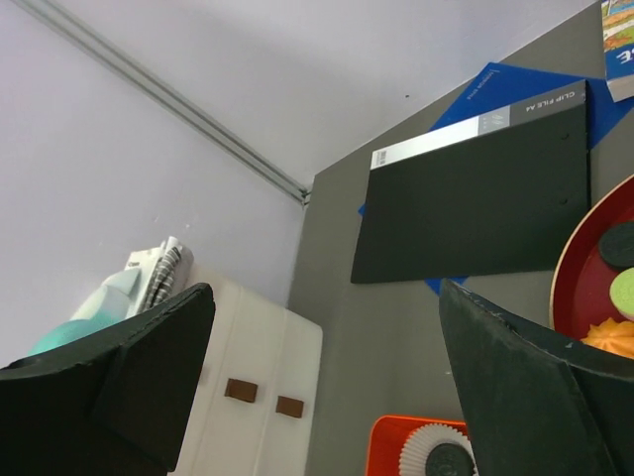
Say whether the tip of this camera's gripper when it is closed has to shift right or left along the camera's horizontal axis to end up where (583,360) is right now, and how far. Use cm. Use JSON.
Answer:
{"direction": "right", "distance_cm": 4.8}

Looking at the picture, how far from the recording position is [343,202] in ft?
2.403

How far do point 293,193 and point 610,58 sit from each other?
62.7cm

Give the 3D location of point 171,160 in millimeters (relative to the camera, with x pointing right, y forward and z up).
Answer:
(-281, 722, 147)

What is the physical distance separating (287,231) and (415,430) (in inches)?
22.21

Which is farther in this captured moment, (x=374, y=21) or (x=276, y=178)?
(x=276, y=178)

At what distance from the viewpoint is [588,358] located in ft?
0.239

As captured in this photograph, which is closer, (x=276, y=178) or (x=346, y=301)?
(x=346, y=301)

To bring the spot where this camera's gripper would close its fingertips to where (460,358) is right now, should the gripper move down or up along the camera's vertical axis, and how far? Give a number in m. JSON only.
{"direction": "down", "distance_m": 0.019}

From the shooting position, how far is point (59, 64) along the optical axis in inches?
24.78

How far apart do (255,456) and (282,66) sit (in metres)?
0.598

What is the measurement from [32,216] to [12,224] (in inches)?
1.01

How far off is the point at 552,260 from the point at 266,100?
0.565 meters

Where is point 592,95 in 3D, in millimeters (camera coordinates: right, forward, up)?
(316, 446, 167)

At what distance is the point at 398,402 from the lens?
43.6cm

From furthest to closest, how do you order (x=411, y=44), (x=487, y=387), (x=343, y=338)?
(x=411, y=44), (x=343, y=338), (x=487, y=387)

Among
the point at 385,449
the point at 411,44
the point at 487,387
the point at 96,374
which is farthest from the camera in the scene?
the point at 411,44

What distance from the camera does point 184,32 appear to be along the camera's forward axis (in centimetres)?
64.7

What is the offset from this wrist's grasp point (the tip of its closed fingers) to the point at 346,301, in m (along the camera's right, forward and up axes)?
(0.036, 0.438, -0.077)

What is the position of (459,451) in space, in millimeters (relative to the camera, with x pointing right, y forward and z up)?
(125, 348, -193)

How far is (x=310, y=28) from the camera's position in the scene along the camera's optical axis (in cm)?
61.2

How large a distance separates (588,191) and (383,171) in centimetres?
30.0

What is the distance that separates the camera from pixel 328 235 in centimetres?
71.5

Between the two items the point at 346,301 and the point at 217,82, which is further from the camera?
the point at 217,82

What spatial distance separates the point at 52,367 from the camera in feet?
0.222

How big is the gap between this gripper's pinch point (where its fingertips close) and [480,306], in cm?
5.9

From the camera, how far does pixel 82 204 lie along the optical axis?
0.592 m
